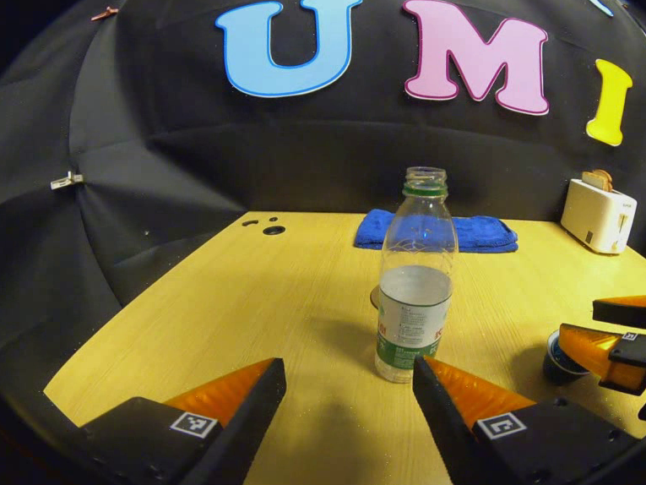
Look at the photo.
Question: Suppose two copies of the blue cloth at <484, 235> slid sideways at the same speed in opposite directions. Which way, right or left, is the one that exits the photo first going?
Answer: Right.

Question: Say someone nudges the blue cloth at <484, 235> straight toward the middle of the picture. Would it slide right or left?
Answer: Left.

